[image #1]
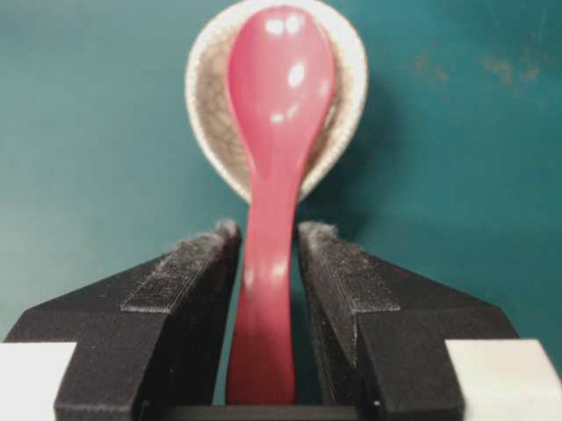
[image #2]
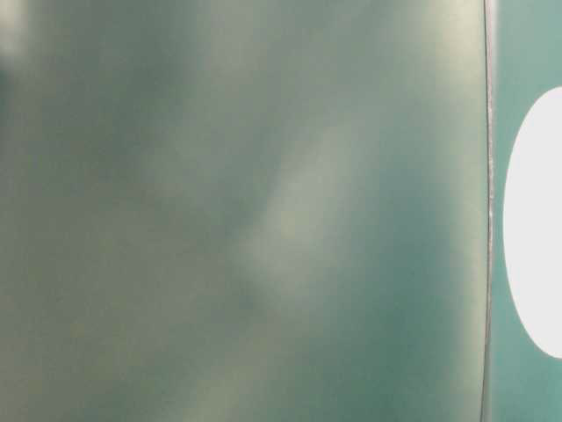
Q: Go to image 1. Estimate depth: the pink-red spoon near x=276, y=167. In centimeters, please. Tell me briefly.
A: 18.3 centimetres.
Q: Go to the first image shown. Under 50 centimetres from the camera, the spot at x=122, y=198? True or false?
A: True.
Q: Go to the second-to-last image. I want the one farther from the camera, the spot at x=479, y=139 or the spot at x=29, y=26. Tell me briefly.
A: The spot at x=29, y=26, by depth.
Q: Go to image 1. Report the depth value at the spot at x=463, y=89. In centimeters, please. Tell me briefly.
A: Depth: 22.9 centimetres.
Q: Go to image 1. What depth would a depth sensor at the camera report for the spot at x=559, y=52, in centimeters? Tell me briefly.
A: 23.6 centimetres.
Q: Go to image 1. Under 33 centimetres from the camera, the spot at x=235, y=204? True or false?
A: True.
